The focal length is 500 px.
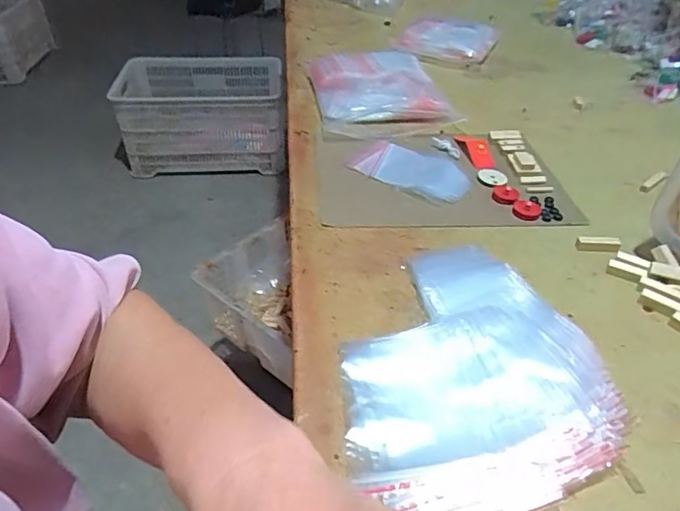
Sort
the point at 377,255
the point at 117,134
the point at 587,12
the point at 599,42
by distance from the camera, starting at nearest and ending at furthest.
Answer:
the point at 377,255
the point at 599,42
the point at 587,12
the point at 117,134

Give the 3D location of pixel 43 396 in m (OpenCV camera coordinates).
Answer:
(-0.159, 0.075, 0.266)

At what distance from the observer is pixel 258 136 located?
1907mm

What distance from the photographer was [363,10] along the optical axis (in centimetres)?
122.1

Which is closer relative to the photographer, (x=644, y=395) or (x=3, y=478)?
(x=3, y=478)

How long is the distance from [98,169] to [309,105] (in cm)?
147.1

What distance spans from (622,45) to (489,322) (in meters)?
1.000

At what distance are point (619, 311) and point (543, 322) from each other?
0.271 feet

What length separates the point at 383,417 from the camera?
1.117 feet

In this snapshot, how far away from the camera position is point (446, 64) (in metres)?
0.933

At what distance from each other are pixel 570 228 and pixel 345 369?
0.303 m

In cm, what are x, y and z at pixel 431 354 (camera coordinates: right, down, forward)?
(6.9, 7.5, 37.7)

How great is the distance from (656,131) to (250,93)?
1.548 m

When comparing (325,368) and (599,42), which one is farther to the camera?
(599,42)

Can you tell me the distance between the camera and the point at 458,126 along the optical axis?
69.3 cm

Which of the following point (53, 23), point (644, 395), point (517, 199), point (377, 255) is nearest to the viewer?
point (644, 395)

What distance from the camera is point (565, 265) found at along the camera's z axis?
47.9 centimetres

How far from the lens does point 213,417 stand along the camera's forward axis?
225mm

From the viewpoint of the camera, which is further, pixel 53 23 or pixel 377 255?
pixel 53 23

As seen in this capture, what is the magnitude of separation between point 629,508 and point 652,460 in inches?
1.66

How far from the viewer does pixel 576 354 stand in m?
0.374

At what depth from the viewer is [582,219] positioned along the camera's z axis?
0.529 meters

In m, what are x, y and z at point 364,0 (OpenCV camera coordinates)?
(0.059, -0.617, 1.202)
